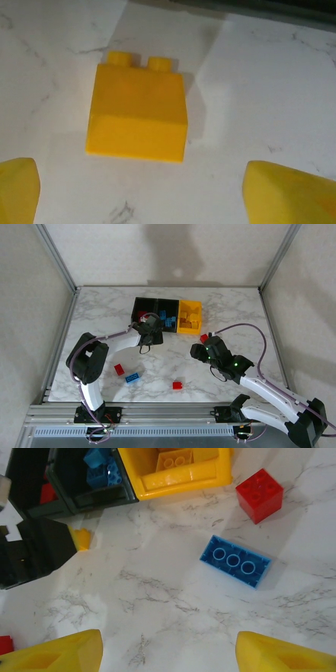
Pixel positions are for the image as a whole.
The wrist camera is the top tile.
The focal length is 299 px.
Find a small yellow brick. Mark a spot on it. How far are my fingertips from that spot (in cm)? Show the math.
Where the fingertips would meet: pixel (141, 175), depth: about 9.5 cm
Small yellow brick: pixel (137, 110), depth: about 9.5 cm
Ahead = object depth - fingertip depth = 9.5 - 9.5 = 0.0 cm
Right of the fingertips: about -0.1 cm
Down from the fingertips: about -2.1 cm
Distance = sqrt(ahead^2 + right^2 + down^2) = sqrt(0.0^2 + (-0.1)^2 + (-2.1)^2) = 2.1 cm
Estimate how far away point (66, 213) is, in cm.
12.3
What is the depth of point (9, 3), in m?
0.117
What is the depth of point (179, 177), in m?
0.128
